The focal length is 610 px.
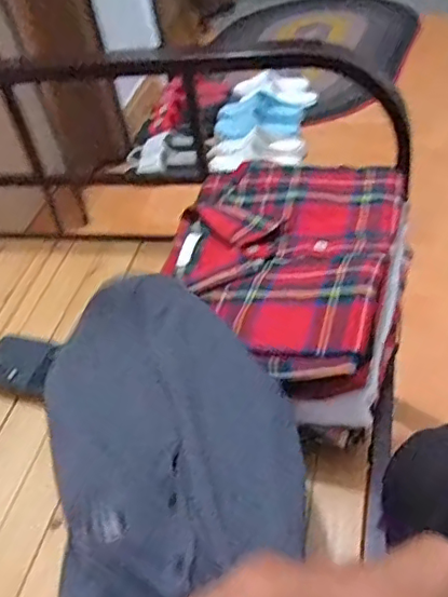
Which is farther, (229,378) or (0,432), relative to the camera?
(0,432)

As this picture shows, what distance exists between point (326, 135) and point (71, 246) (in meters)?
1.02

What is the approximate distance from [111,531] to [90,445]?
87 mm

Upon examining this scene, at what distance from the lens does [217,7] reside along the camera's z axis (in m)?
2.61

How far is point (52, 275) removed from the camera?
85.5cm

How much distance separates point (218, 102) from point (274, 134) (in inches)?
13.01

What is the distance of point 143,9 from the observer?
6.620 feet

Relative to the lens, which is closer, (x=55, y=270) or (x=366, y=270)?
(x=366, y=270)

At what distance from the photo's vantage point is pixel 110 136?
5.596 ft

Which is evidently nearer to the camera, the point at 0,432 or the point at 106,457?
the point at 106,457

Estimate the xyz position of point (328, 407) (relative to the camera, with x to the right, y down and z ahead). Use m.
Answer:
(0.094, 0.098, 0.540)

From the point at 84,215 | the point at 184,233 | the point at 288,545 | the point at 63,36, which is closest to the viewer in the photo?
the point at 288,545

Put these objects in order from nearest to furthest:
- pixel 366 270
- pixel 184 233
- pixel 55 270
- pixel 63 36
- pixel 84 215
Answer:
1. pixel 366 270
2. pixel 184 233
3. pixel 55 270
4. pixel 63 36
5. pixel 84 215

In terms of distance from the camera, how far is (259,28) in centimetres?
271.6

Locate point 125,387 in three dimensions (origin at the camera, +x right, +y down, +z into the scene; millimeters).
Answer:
(-87, 78, 528)

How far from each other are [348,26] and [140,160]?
47.82 inches

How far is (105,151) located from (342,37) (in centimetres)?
135.0

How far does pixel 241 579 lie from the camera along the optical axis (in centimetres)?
28.3

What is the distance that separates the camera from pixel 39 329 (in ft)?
2.61

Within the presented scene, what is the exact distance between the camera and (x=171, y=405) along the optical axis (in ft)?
1.62

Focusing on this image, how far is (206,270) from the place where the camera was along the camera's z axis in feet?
2.13

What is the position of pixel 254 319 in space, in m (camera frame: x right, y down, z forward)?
(0.029, 0.020, 0.579)

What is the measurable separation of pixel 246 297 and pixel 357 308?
11.4cm
